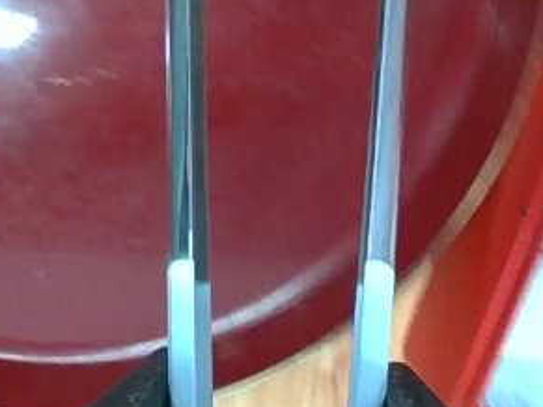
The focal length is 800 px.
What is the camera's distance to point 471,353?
26.4cm

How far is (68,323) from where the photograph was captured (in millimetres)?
295

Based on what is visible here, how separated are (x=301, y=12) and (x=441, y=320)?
120 mm

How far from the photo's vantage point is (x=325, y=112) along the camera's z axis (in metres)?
0.279

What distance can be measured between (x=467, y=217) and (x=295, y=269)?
6.6 cm

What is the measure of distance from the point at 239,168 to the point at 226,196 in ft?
0.037

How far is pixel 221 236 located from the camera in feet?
0.953

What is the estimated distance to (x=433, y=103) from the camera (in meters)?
0.283

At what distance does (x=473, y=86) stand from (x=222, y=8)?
0.294 feet

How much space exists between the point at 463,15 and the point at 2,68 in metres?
0.151

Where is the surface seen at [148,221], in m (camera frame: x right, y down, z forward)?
(-0.043, 0.007, 0.285)

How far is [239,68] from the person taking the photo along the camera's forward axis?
269 millimetres

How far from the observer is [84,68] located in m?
0.263

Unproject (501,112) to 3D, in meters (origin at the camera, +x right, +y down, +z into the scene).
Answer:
(0.076, -0.030, 0.265)

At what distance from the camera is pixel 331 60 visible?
0.272m

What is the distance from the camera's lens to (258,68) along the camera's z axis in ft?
0.886

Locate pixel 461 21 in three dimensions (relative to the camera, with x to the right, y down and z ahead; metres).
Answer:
(0.065, -0.061, 0.273)
